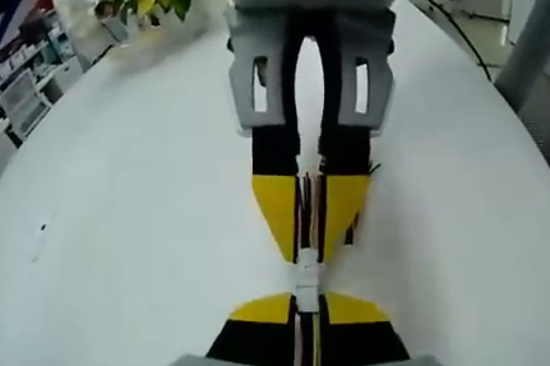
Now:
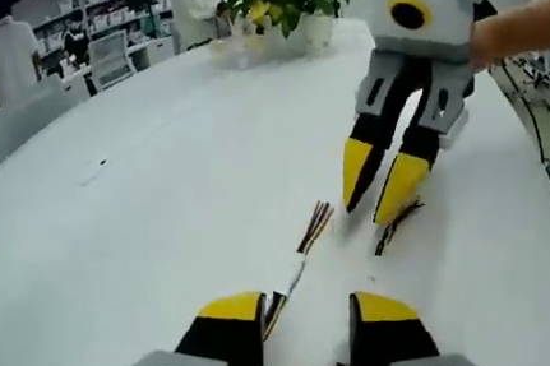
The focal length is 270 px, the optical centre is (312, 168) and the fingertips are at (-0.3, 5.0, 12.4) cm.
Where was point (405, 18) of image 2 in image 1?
out of view
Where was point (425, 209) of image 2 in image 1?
[382, 171]
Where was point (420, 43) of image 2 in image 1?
out of view
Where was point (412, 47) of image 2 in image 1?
out of view
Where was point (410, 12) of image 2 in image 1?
out of view
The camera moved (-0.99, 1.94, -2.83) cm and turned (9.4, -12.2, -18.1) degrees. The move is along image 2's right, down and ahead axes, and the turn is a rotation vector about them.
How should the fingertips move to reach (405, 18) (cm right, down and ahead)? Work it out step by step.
Same point in image 1: out of view, so can't triangulate
Estimated depth ≈ 15.2 cm
Right of the camera ≈ 6.2 cm
Down from the camera ≈ -10.0 cm
Offset = (right, down, depth) − fingertips = (6.2, -10.0, 15.2) − (-0.3, 5.0, 12.4) = (6.5, -15.0, 2.8) cm
Would the fingertips close on that exact spot? no
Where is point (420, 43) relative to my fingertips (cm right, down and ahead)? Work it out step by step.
Same point in image 1: out of view, so can't triangulate
Estimated depth ≈ 16.7 cm
Right of the camera ≈ 7.8 cm
Down from the camera ≈ -8.9 cm
Offset = (right, down, depth) − fingertips = (7.8, -8.9, 16.7) − (-0.3, 5.0, 12.4) = (8.1, -13.9, 4.3) cm
Would the fingertips close on that exact spot? no
